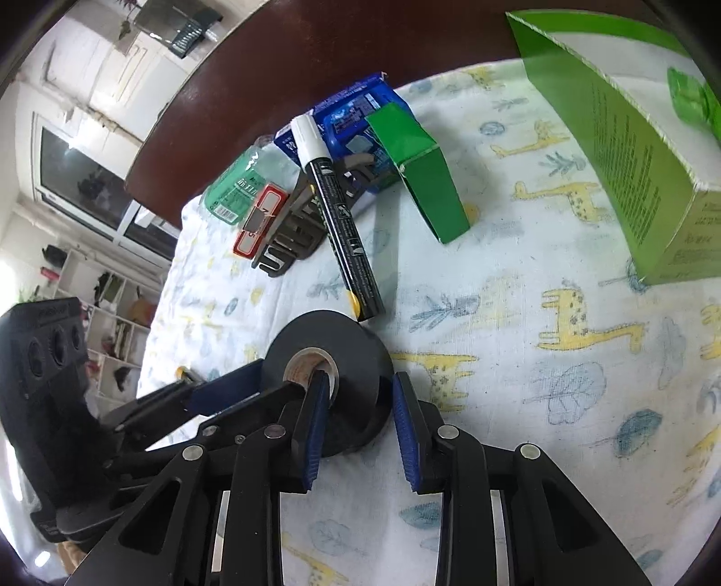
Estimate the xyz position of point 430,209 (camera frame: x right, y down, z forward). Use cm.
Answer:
(3.3, -4.6, 12.0)

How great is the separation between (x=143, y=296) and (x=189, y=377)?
229.3 cm

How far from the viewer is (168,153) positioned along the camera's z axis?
283 millimetres

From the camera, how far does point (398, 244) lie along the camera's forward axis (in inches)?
6.30

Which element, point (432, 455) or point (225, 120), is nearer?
point (432, 455)

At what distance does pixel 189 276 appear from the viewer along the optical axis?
33.9 cm

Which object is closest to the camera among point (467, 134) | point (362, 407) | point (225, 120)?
point (362, 407)

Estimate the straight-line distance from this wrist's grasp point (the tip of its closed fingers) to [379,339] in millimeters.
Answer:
24

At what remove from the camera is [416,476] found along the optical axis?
0.067m

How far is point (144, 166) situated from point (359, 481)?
19.50 inches

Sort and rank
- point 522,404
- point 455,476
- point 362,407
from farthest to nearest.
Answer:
point 362,407, point 522,404, point 455,476

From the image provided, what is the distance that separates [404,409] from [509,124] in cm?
19.9

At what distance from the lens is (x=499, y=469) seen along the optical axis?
6.3cm

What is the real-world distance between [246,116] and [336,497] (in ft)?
1.167

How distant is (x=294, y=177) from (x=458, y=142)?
6.77 inches

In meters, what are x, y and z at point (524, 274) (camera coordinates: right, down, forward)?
(0.078, -0.016, 0.114)

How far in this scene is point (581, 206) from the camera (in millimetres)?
104

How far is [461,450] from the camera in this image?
0.068 m

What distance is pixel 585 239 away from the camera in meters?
0.099

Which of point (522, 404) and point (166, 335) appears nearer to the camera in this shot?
point (522, 404)

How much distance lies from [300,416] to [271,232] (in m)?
0.135

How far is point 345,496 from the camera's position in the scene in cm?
11.8

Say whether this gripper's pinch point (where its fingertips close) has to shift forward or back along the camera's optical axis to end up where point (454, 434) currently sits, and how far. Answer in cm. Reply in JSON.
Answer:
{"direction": "back", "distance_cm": 5.3}

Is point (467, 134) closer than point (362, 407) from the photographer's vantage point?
No

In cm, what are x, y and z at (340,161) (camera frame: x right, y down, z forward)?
(-1.1, -8.9, 15.1)

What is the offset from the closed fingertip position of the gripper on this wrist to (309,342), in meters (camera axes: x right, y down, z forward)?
(-0.026, -0.019, 0.012)

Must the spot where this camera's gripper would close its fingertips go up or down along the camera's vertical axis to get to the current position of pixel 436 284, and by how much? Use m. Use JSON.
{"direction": "up", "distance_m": 0.049}
